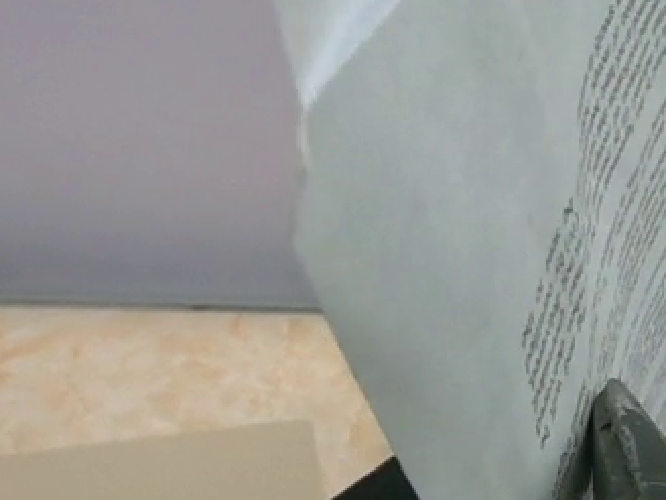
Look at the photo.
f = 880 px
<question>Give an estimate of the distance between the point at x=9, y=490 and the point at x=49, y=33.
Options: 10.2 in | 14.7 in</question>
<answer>14.7 in</answer>
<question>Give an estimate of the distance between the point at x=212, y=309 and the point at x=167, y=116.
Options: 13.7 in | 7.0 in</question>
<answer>7.0 in</answer>
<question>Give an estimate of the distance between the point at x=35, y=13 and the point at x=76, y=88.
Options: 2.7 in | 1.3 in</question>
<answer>2.7 in</answer>
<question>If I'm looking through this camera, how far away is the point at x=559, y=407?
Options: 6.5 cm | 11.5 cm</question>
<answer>11.5 cm</answer>
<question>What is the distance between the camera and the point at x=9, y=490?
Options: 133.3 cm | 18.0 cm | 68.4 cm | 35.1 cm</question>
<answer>68.4 cm</answer>
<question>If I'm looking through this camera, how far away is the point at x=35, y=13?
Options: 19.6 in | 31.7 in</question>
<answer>31.7 in</answer>
